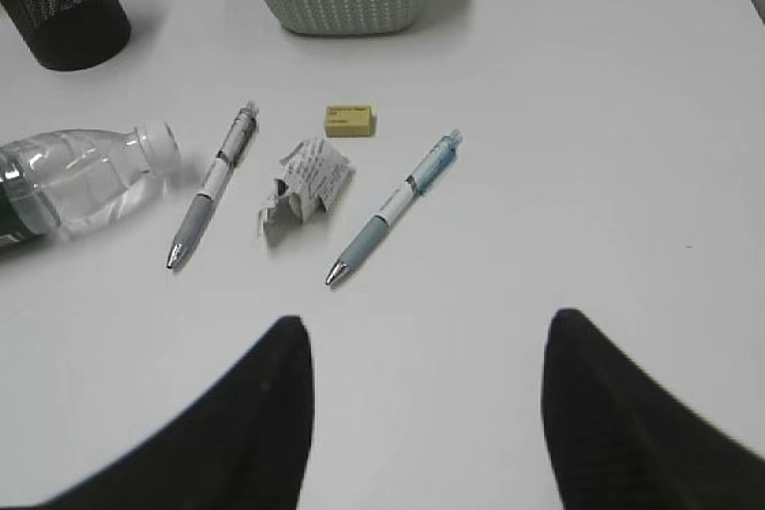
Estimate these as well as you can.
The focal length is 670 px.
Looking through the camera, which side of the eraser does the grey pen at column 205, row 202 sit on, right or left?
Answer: Left
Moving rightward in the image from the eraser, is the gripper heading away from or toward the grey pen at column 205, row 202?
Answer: Away from
